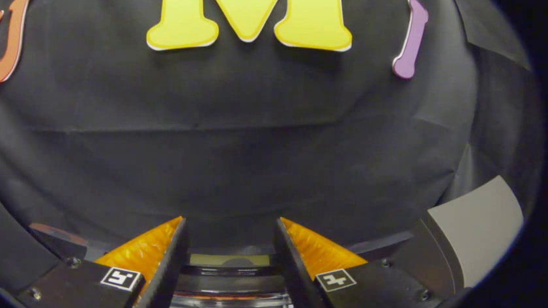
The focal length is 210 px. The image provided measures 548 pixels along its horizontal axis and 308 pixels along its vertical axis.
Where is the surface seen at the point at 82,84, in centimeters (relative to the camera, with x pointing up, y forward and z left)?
(14.5, 24.2, 34.6)

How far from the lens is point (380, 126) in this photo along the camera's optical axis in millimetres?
493

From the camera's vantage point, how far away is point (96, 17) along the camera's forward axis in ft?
0.58

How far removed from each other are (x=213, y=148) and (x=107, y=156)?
0.23m

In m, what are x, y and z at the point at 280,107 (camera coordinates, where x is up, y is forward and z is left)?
(0.099, 0.388, -0.014)

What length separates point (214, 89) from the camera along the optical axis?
330mm

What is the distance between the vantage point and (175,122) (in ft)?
1.13

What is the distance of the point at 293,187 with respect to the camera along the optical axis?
0.50m

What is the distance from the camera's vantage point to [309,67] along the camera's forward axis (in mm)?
359

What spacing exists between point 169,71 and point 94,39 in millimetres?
173

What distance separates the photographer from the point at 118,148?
33.4 cm

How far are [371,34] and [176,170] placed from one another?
0.54 m

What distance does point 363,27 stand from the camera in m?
0.33

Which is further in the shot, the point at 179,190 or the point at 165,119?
the point at 179,190

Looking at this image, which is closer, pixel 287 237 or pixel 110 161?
pixel 287 237

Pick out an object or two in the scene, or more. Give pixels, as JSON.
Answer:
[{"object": "pale strip", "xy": [230, 260]}, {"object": "grey slanted panel", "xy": [477, 223]}]

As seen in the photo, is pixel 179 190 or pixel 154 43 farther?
pixel 179 190

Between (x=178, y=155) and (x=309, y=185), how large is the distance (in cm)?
31.3
